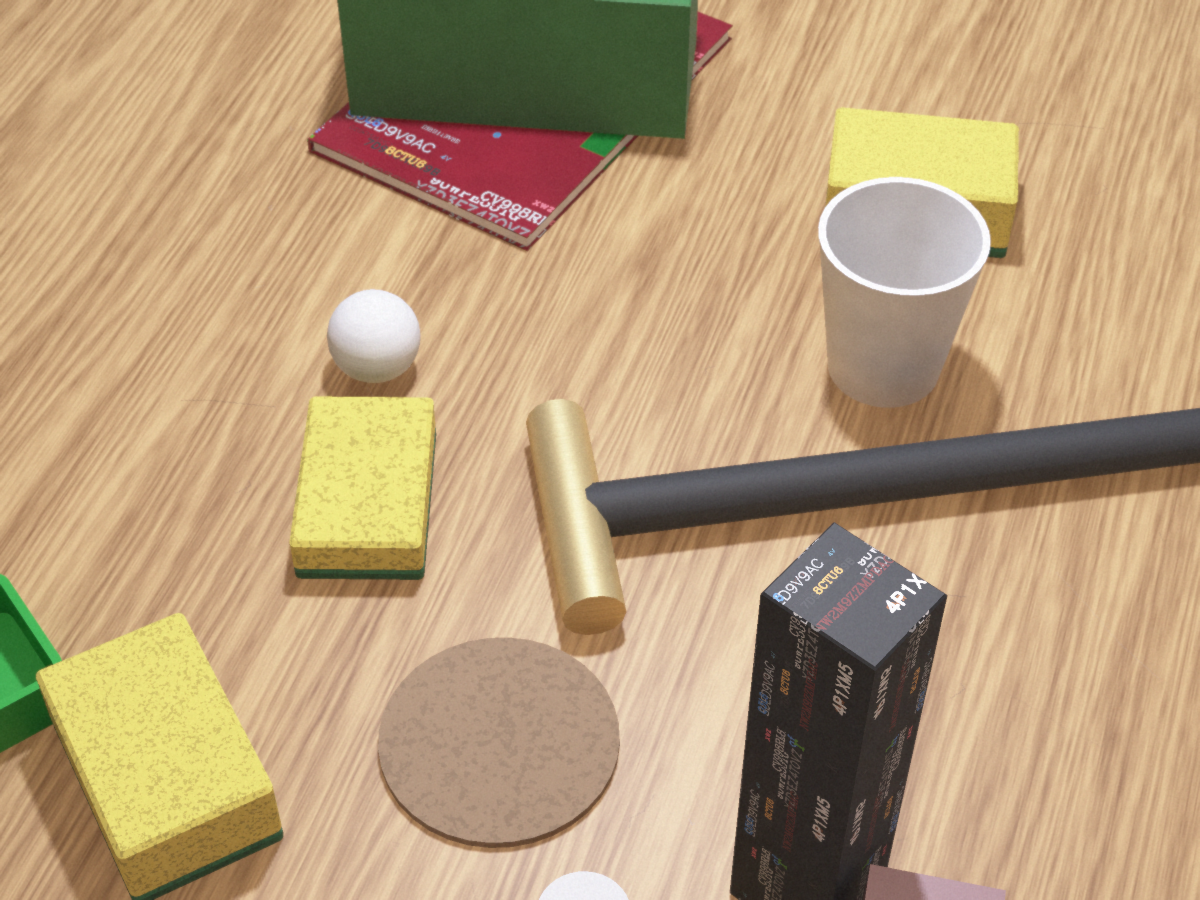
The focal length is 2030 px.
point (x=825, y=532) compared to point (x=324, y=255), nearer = Point (x=825, y=532).
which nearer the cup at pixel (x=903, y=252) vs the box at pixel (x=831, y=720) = The box.
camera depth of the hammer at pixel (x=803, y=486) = 873 mm.
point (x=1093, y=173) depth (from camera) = 1039 mm.
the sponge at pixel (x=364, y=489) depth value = 868 mm.
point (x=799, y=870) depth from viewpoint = 719 mm.
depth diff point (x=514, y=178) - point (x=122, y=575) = 152 mm.
